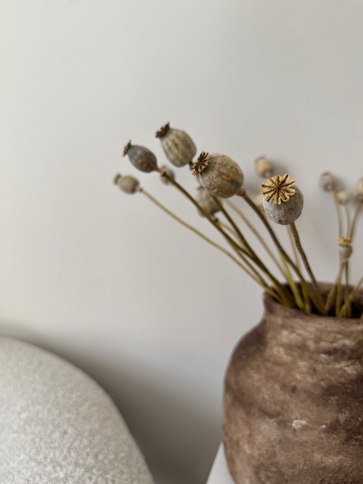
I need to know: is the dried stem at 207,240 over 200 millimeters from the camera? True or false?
True
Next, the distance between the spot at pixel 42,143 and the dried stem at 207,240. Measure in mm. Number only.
271
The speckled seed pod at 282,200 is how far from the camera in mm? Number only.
321
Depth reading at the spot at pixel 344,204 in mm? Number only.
529
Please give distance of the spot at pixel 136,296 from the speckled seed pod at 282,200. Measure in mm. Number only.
372
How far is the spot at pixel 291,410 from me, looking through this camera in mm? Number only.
426
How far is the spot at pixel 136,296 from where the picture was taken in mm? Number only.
656
